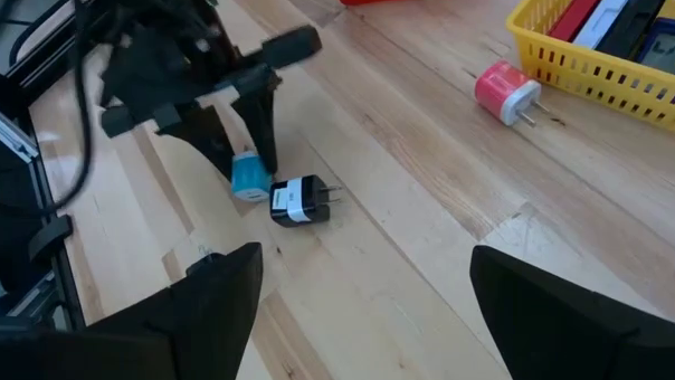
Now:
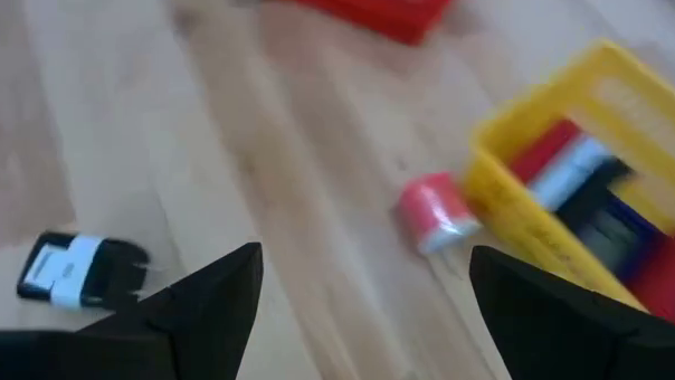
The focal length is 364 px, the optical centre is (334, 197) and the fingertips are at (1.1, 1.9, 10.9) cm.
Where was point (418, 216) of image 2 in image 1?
[491, 99]
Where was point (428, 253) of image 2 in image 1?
[511, 122]
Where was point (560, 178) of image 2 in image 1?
[597, 24]
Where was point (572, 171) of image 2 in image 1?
[605, 14]
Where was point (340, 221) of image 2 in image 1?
[441, 128]
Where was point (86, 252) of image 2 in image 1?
[296, 185]
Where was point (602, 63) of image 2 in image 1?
out of view
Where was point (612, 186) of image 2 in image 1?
[650, 8]
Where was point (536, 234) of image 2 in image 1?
[596, 72]
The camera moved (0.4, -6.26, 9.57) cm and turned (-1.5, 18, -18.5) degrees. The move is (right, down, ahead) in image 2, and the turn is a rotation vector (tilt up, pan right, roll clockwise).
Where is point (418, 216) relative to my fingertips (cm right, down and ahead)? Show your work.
Match in image 1: (491, 99)
Lens distortion: small
With the camera's turn undone = (491, 99) rotated by (1.5, -18, 18.5) degrees = (392, 131)
Shift in y = 131 − 216 = -85 px
Pixels from centre = 131 − 197 = -66 px
Depth = (focal length × move down − pixels from centre × move ahead) / shift = (364 × (-6.26) − (-66) × 9.57) / (-85) = (-2278.64 − (-631.62)) / (-85) = -1647.02 / (-85) = 19.4 cm
Right of the camera = (x − centre x) × depth / focal length = (418 − 334) × 19.4 / 364 = 4.5 cm
Down from the camera = (y − centre y) × depth / focal length = (216 − 197) × 19.4 / 364 = 1.0 cm
Offset = (right, down, depth) − fingertips = (4.5, 1.0, 19.4) − (1.1, 1.9, 10.9) = (3.4, -0.9, 8.5) cm
Between the fingers? no
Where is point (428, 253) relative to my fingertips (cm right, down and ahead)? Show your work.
Match in image 1: (511, 122)
Lens distortion: small
With the camera's turn undone = (511, 122) rotated by (1.5, -18, 18.5) degrees = (401, 157)
Shift in y = 157 − 253 = -96 px
Pixels from centre = 157 − 197 = -40 px
Depth = (focal length × move down − pixels from centre × move ahead) / shift = (364 × (-6.26) − (-40) × 9.57) / (-96) = (-2278.64 − (-382.8)) / (-96) = -1895.84 / (-96) = 19.7 cm
Right of the camera = (x − centre x) × depth / focal length = (428 − 334) × 19.7 / 364 = 5.1 cm
Down from the camera = (y − centre y) × depth / focal length = (253 − 197) × 19.7 / 364 = 3.0 cm
Offset = (right, down, depth) − fingertips = (5.1, 3.0, 19.7) − (1.1, 1.9, 10.9) = (4.0, 1.1, 8.8) cm
Between the fingers? no
